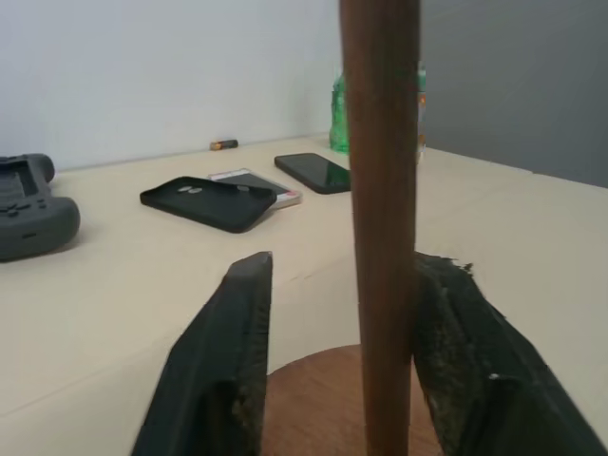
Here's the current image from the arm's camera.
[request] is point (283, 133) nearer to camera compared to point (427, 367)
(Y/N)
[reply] N
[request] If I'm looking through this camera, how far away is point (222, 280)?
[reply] 0.082 m
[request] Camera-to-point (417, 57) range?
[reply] 0.062 m
